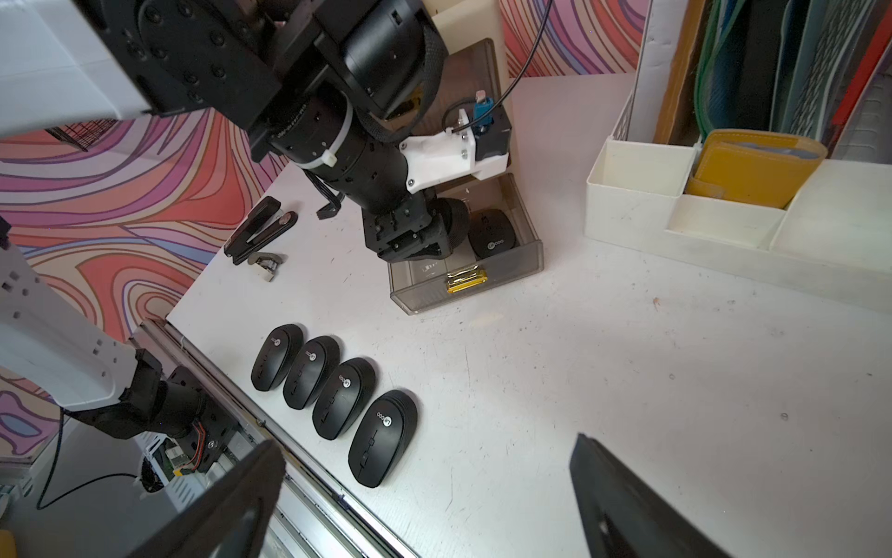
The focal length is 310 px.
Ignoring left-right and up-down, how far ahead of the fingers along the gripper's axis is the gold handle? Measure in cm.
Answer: 28.9
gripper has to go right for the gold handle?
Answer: Yes
